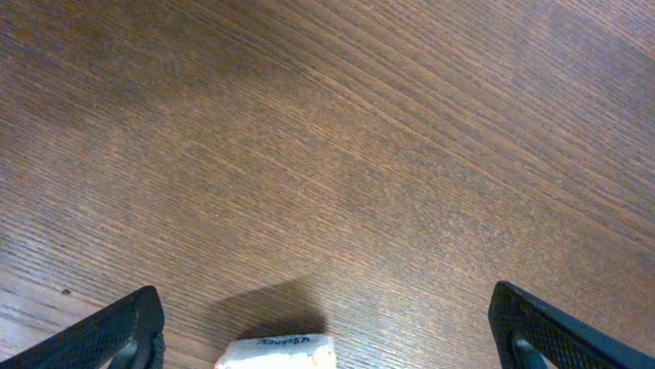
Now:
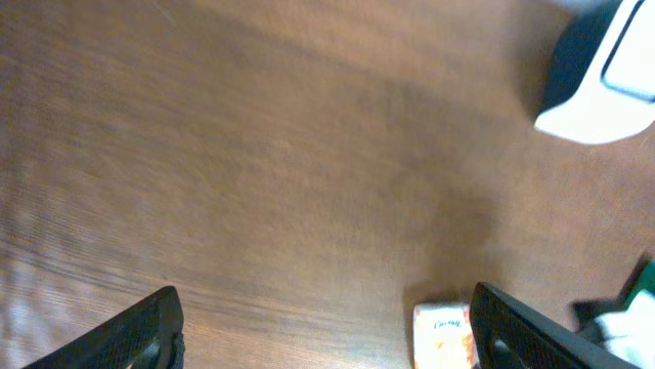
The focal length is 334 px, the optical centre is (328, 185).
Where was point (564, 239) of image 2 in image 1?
out of view
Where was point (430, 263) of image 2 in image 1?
hidden
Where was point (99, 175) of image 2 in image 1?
out of view
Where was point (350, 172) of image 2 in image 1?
[439, 149]
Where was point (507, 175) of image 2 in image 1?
out of view
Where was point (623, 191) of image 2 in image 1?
out of view
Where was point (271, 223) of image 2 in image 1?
[284, 220]
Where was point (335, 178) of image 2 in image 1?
[411, 156]
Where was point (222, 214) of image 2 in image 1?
[196, 189]
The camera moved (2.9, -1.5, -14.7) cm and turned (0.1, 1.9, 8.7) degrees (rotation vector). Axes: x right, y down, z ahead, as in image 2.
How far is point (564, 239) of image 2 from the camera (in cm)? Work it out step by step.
In image 1: out of view, so can't triangulate
Depth ≈ 36.8 cm
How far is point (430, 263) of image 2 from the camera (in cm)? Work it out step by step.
In image 1: hidden, so can't triangulate
Depth ≈ 34.1 cm
